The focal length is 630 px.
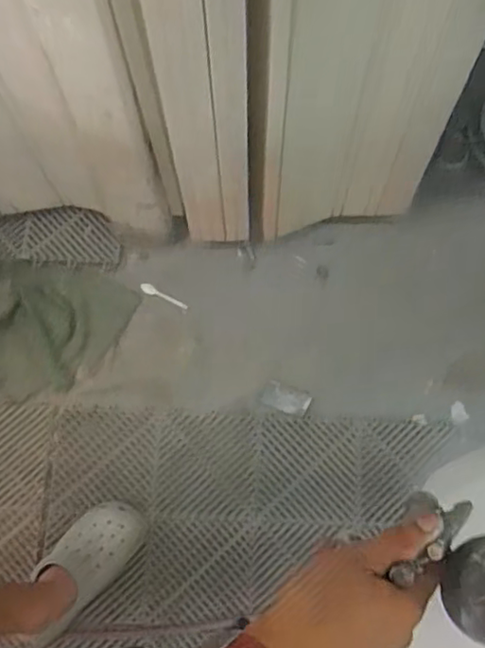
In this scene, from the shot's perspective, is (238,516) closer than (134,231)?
Yes

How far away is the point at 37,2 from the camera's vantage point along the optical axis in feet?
2.609

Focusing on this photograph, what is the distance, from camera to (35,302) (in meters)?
1.354

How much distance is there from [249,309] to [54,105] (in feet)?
1.785

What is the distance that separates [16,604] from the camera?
3.523 feet

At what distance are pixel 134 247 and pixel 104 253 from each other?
2.57 inches

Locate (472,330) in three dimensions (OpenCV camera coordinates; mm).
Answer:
(481, 14, 1312)

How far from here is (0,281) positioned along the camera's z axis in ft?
4.265

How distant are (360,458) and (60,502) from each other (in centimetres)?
58.8

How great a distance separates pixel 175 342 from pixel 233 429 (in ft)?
0.707

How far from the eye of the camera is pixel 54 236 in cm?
135.9

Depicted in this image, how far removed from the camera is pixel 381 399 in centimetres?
129.7

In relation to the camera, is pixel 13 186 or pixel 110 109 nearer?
pixel 110 109

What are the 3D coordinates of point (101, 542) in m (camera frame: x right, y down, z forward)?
(-0.254, 0.394, 1.132)

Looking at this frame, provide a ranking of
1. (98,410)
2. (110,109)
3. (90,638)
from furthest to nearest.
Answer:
1. (98,410)
2. (90,638)
3. (110,109)

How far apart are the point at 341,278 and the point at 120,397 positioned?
1.723 ft

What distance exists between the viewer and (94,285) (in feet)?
4.426

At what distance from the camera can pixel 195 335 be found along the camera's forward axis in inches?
51.36

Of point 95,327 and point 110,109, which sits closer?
point 110,109

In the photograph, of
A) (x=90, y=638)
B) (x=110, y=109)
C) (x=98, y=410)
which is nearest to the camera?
(x=110, y=109)

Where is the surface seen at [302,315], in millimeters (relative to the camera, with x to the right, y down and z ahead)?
(126, -17, 1340)

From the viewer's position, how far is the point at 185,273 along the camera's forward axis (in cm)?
134.3

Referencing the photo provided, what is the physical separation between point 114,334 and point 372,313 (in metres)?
0.540
